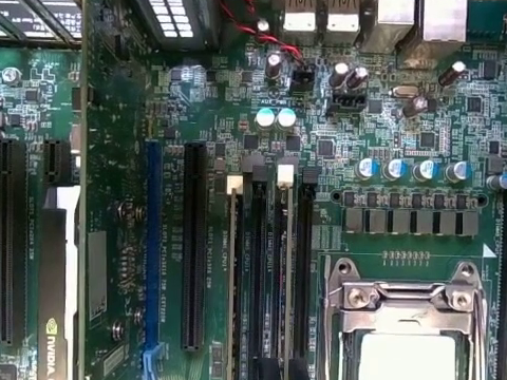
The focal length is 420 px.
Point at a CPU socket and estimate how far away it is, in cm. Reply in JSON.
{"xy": [405, 345], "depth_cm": 18.3}
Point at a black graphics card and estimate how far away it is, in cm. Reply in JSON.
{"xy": [56, 335], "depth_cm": 11.9}
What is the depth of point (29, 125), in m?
0.18
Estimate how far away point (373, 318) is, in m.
0.18
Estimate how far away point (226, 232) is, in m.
0.19
